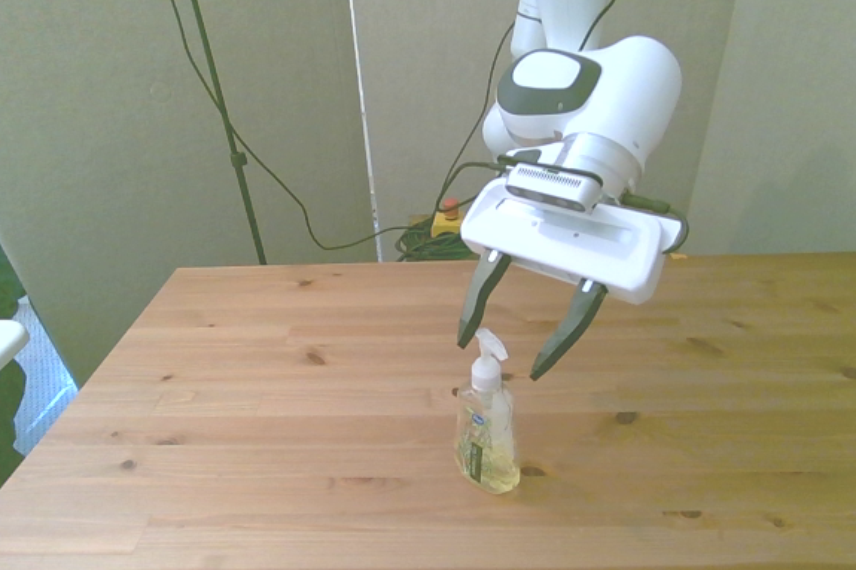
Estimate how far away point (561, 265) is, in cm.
53.3
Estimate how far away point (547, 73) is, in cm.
56.9
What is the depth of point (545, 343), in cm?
51.5
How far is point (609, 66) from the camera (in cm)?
56.4
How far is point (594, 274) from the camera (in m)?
0.514
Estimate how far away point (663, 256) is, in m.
0.508
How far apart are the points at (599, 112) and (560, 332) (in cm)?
21.4
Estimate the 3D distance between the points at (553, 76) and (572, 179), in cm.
10.8
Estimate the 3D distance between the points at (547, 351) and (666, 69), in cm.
29.2
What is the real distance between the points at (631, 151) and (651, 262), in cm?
11.5
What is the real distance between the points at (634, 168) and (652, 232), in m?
0.076
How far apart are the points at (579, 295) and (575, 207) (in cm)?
8.8
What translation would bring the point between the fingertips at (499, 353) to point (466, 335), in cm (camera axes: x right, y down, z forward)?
-2.9, -1.6, 2.0
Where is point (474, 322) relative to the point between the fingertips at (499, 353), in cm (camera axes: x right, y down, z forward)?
-2.2, -2.8, 2.3
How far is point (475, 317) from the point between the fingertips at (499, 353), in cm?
4.5
